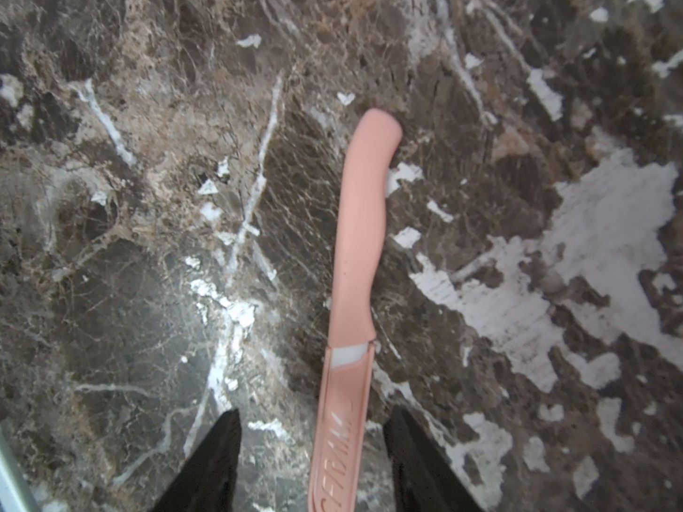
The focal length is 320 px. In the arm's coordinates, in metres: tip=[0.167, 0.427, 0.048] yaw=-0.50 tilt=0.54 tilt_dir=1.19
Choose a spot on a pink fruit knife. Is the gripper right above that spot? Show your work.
Pink fruit knife: pixel (345, 373)
Where the gripper would land: (319, 392)
Offset right in the picture ~ 0.010 m
Offset up in the picture ~ 0.008 m
Picture right, in the arm's axes = (cos(yaw), sin(yaw)) = (cos(-0.50), sin(-0.50)) = (0.878, -0.479)
Picture up, in the arm's axes = (-sin(yaw), cos(yaw)) = (0.479, 0.878)
Move = offset right * picture right + offset up * picture up = 0.010 * (0.878, -0.479) + 0.008 * (0.479, 0.878) = (0.013, 0.002) m
Goal = tip + move = (0.167, 0.427) + (0.013, 0.002) = (0.180, 0.429) m
Length of the move = sqrt(0.013**2 + 0.002**2) = 0.013 m
Lined up (within 0.02 m)? 0.013 < 0.02, so yes
